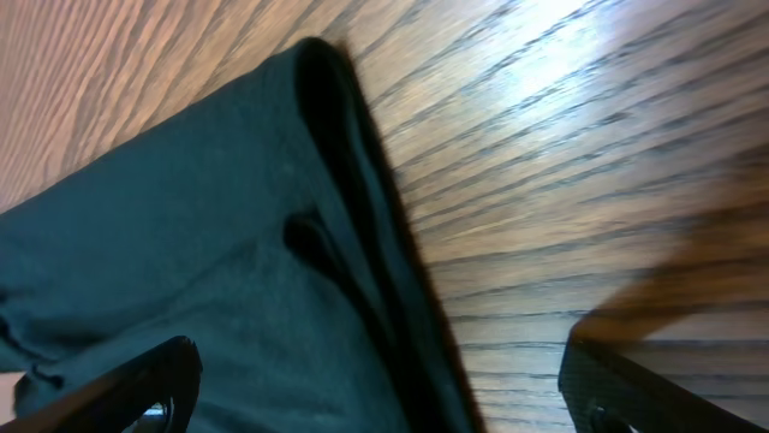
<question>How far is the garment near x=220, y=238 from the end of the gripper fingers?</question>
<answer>3.3 inches</answer>
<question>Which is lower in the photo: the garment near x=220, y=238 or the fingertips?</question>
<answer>the fingertips</answer>
